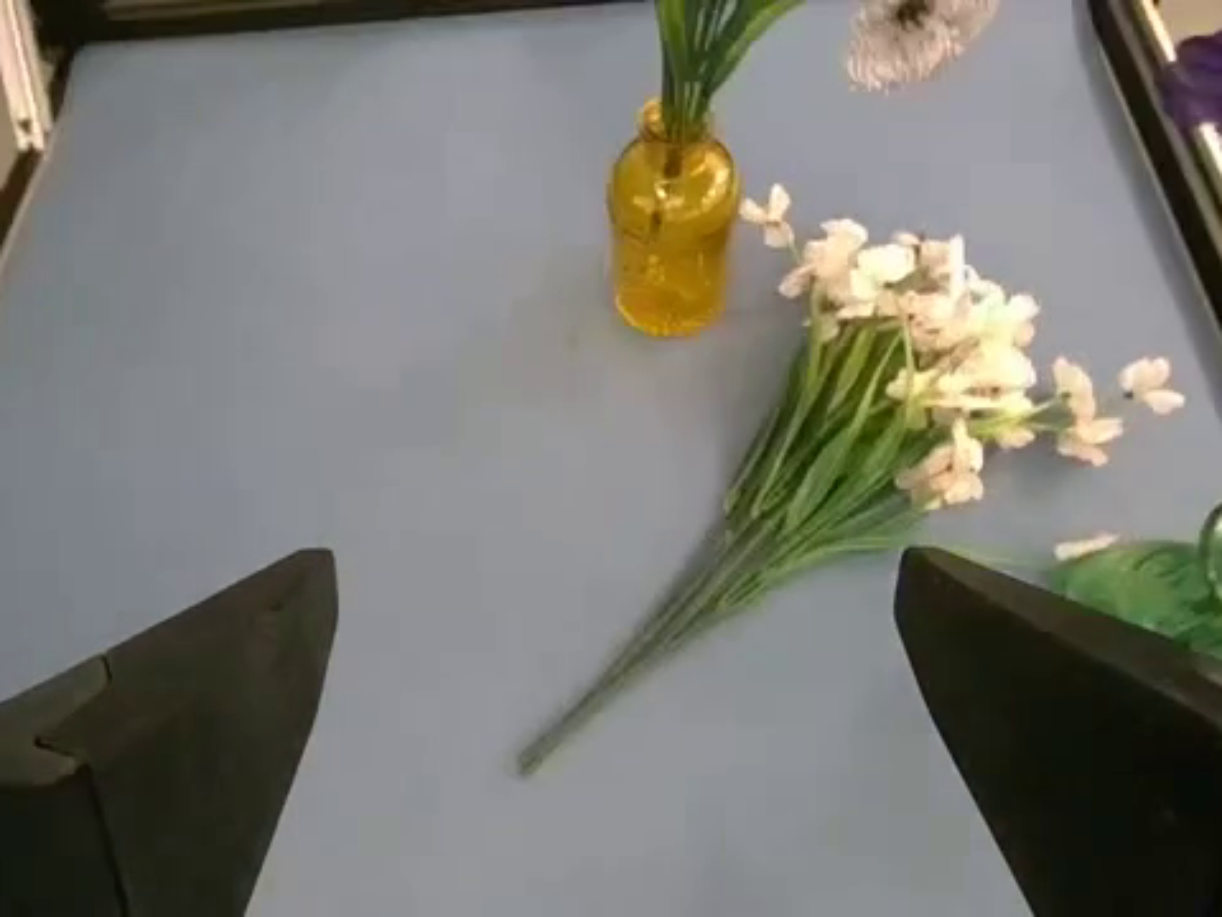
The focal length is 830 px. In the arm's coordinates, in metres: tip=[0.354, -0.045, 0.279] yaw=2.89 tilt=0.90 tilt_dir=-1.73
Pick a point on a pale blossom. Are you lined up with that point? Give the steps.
Pale blossom: pixel (770, 217)
Where the gripper would land, going straight down: (651, 829)
Offset right in the picture: about 0.076 m
Offset up in the picture: about 0.282 m
Picture right, in the arm's axes = (cos(yaw), sin(yaw)) = (cos(2.89), sin(2.89)) = (-0.969, 0.249)
Picture up, in the arm's axes = (-sin(yaw), cos(yaw)) = (-0.249, -0.969)
Move = offset right * picture right + offset up * picture up = 0.076 * (-0.969, 0.249) + 0.282 * (-0.249, -0.969) = (-0.144, -0.254) m
New position = tip + move = (0.354, -0.045) + (-0.144, -0.254) = (0.210, -0.299) m
Length of the move = sqrt((-0.144)^2 + (-0.254)^2) = 0.292 m
Lined up (within 0.02 m)? 0.292 >= 0.02, so no
